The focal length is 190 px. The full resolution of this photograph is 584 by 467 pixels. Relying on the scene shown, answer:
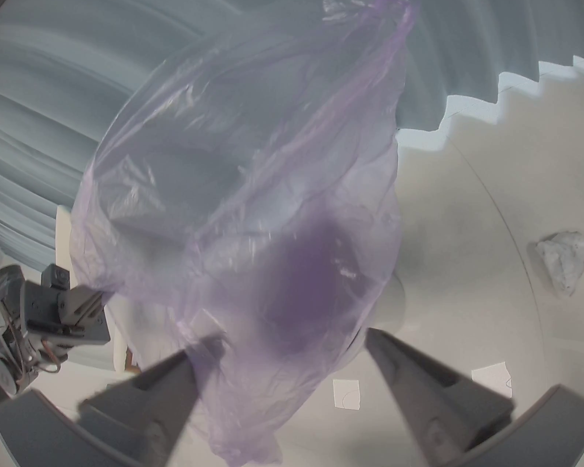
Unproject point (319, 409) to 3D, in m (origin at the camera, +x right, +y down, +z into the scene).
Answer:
(0.068, 0.445, 0.367)

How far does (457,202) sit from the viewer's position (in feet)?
1.05

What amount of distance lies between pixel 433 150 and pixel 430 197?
0.14m

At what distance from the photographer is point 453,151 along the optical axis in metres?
0.35

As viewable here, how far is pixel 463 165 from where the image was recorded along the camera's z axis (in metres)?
0.33

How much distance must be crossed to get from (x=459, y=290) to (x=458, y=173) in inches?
10.09

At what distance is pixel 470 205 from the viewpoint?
0.980ft

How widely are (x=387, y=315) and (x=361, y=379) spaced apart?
0.521ft

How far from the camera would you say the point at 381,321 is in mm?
362

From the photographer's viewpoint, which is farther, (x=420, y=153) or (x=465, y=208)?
(x=420, y=153)

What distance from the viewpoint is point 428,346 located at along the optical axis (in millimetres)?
274

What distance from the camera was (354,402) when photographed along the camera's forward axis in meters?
0.32

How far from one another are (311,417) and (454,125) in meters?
0.85

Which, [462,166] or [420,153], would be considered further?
[420,153]

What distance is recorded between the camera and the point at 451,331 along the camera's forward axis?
25.4 centimetres

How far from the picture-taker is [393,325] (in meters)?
0.34

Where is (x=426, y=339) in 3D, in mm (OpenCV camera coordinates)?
(258, 201, 282)

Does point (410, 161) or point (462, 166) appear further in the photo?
point (410, 161)

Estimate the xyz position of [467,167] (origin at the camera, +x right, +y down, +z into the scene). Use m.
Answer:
(0.391, -0.154, 0.317)

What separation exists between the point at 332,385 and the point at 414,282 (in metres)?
0.31

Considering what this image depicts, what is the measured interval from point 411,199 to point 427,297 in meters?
0.23
